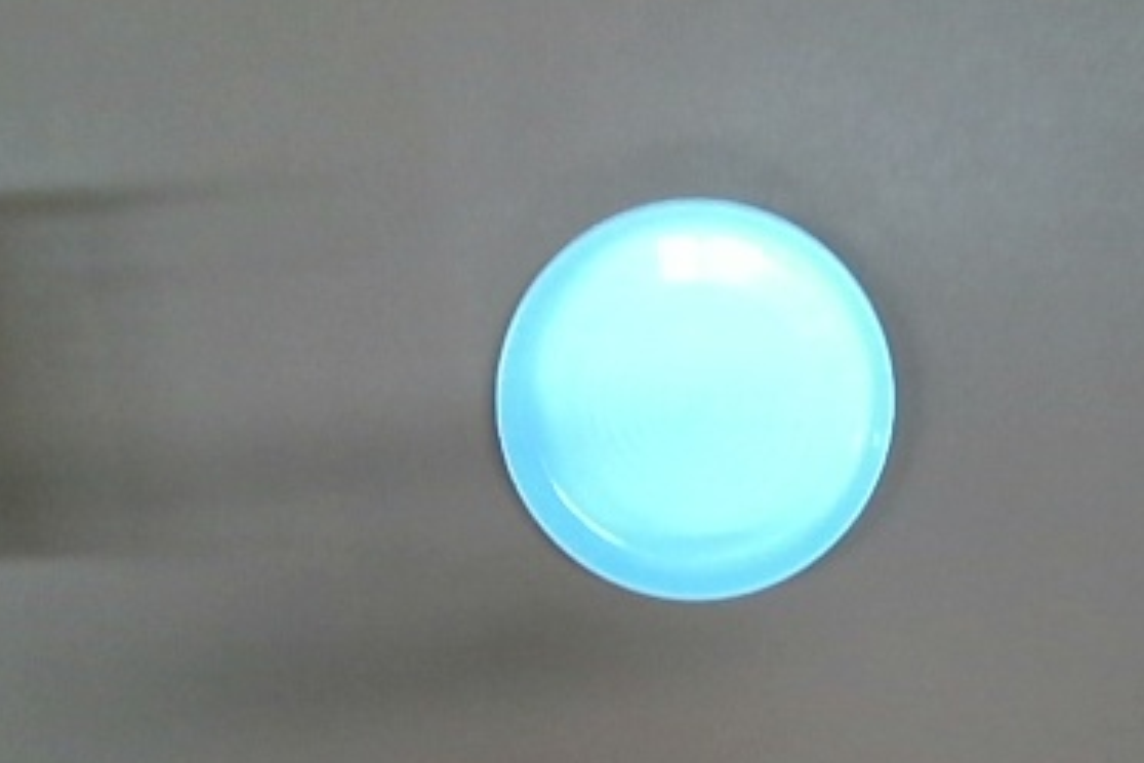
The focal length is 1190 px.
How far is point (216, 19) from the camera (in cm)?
53.1
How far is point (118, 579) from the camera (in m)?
0.588
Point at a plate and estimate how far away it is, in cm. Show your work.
Pixel: (693, 404)
Edges: (496, 401), (896, 401)
Span in pixels = 896 - 496 = 400 px
True span ≈ 18.8 cm
Distance = focal length · true span / span in pixels = 1190 · 18.8 / 400 = 55.9 cm
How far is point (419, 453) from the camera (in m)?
0.576
